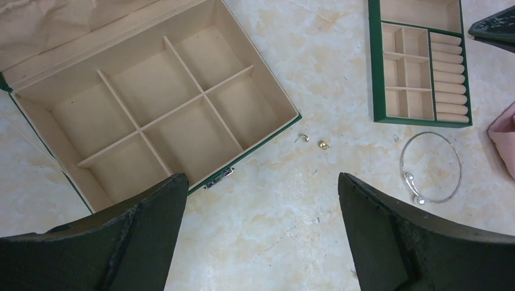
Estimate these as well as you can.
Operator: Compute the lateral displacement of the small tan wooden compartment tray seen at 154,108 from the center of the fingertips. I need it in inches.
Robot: 5.1 in to the left
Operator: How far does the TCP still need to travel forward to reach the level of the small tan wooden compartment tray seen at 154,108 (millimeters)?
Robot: about 154 mm
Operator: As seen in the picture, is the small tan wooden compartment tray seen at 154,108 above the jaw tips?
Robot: yes
